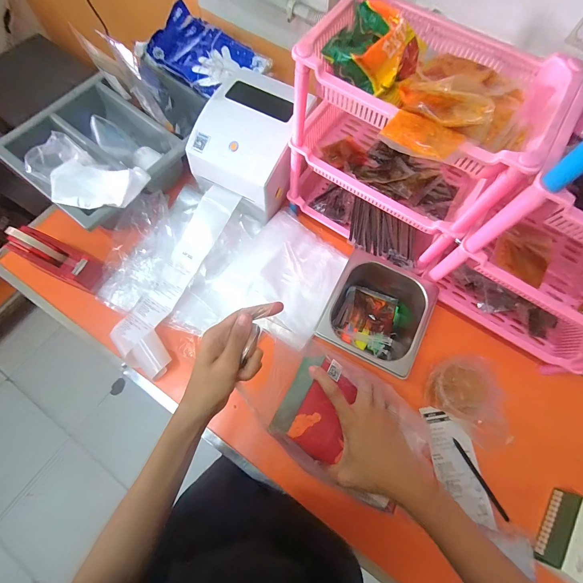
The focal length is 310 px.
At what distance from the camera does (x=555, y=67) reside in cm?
37.5

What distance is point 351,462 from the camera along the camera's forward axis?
13.45 inches

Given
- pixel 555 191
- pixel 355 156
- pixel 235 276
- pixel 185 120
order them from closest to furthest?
pixel 555 191
pixel 355 156
pixel 235 276
pixel 185 120

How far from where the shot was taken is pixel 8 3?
4.027 ft

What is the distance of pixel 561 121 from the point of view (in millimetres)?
338

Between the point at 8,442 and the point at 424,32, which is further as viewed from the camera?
the point at 8,442

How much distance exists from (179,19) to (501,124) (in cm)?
73.7

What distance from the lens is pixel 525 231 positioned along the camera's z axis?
18.35 inches

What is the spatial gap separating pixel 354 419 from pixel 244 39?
85.6cm

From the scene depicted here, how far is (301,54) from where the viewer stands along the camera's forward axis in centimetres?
35.3

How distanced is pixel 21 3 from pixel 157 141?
1.373m

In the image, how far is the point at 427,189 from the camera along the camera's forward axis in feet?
1.572

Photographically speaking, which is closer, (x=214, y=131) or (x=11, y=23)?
(x=214, y=131)

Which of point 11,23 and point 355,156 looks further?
point 11,23

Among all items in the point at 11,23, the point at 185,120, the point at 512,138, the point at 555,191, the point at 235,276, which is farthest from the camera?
the point at 11,23

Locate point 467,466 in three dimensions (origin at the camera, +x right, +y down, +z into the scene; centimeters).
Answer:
(30.0, 29.9, 52.3)

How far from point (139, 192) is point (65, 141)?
17.3 cm

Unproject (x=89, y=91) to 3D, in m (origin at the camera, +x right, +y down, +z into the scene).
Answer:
(-0.447, -0.443, 0.678)

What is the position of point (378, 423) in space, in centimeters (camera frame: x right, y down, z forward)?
(10.0, 15.2, 35.1)

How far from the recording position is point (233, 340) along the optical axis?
0.310 meters

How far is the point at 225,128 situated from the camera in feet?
1.856

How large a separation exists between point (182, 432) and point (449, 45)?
0.737 metres

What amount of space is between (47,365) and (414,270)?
160.9 centimetres
